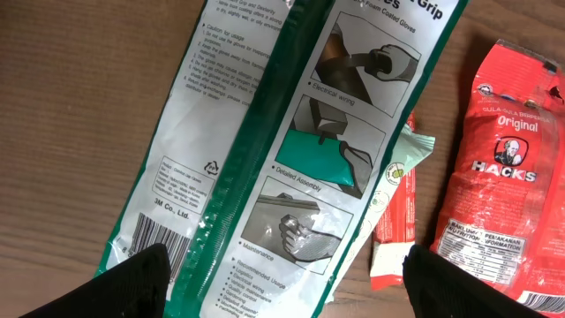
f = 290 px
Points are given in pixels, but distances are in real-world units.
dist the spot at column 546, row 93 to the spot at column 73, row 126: 29.3 centimetres
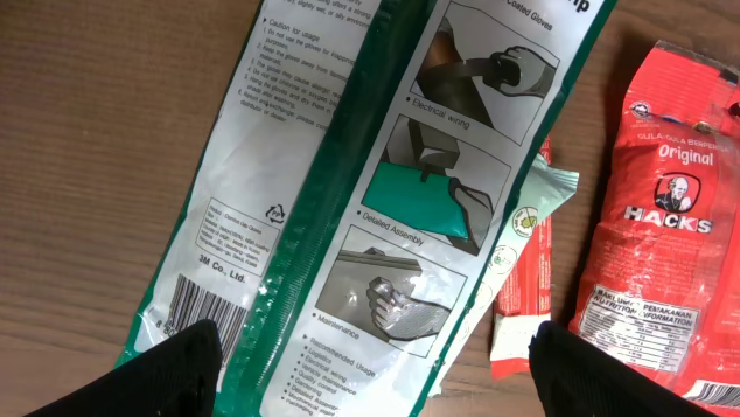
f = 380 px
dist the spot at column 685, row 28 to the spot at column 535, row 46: 9.9 centimetres
